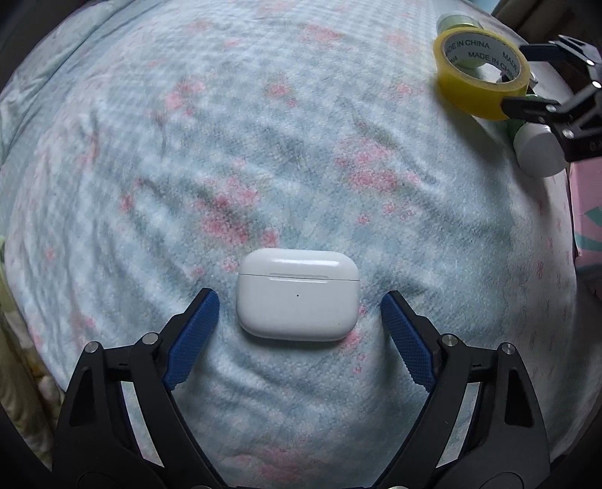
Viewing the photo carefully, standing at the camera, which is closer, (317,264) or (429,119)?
(317,264)

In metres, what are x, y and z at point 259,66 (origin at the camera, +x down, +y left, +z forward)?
(-0.125, 0.032, 0.142)

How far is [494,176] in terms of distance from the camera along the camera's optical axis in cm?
12.3

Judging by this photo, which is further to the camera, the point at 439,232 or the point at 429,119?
the point at 429,119

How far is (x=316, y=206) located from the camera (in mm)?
117

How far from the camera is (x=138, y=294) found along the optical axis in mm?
103

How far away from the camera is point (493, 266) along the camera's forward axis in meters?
0.105

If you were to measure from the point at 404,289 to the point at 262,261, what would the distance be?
7.3cm

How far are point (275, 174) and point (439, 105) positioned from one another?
0.143 metres

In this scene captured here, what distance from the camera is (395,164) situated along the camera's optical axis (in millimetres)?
123

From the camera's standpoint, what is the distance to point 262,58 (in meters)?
0.144

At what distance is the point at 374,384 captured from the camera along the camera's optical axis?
0.315ft

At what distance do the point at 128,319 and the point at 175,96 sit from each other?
160 millimetres

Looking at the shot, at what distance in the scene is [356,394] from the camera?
0.095 meters

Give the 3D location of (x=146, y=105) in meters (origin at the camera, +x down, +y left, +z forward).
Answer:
(-0.101, 0.126, 0.136)

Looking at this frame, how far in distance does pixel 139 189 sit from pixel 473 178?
21.9 centimetres

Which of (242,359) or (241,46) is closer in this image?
(242,359)

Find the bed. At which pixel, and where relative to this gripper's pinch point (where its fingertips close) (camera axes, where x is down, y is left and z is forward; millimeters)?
[263,150], offset (-80, 21, -7)

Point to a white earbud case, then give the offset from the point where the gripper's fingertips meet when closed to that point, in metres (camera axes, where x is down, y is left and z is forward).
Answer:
[297, 295], offset (-0.007, 0.001, -0.034)
